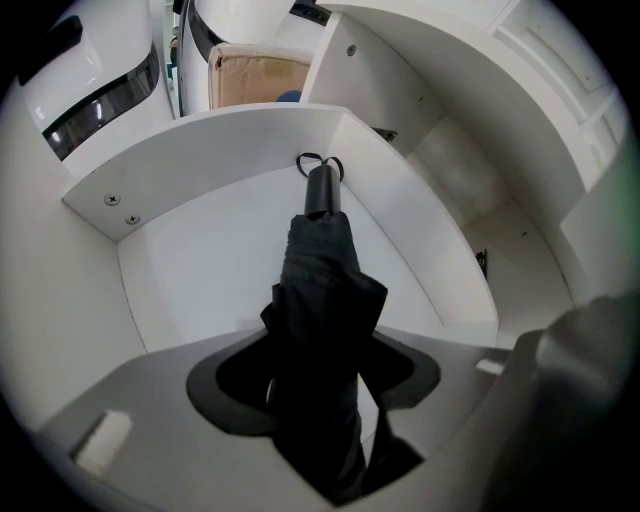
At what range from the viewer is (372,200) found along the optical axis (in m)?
0.178

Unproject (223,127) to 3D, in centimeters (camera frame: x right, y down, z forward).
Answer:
(-7.6, -10.3, 8.9)

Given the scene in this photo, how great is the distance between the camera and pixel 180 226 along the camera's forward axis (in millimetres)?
116

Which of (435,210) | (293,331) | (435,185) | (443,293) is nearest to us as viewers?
(293,331)

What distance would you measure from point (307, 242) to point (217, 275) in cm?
8.5

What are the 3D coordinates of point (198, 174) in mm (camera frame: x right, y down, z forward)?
(-112, -75, 111)

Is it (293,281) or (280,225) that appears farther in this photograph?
(280,225)

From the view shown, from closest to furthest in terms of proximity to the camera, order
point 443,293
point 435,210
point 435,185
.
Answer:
point 435,210, point 443,293, point 435,185

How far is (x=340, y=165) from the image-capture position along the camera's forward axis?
184 millimetres

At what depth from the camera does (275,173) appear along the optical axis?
0.170 metres

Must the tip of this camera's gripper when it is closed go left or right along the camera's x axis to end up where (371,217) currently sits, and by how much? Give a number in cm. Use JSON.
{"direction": "right", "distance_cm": 6.3}

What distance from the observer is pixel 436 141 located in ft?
1.319

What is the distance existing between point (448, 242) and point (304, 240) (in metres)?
0.147

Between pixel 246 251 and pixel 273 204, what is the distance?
0.195 feet

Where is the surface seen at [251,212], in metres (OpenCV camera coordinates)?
(-0.067, -0.042, 0.144)

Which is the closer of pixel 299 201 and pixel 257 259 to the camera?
pixel 257 259

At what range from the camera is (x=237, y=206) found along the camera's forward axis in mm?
141

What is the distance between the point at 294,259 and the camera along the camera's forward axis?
9.5 cm

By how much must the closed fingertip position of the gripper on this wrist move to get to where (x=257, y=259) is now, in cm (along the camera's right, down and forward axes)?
(-6.2, -4.8, 2.1)

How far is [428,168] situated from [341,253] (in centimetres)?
67.6

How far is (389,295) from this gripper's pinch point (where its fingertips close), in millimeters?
88

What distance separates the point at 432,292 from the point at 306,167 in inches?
9.26

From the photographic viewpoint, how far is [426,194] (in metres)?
0.125

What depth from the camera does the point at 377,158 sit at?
0.476ft

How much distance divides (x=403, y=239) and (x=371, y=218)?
0.160 feet

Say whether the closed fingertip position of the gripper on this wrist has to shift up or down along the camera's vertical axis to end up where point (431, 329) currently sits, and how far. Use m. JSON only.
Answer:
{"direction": "down", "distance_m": 0.048}

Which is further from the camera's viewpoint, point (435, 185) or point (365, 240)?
point (435, 185)
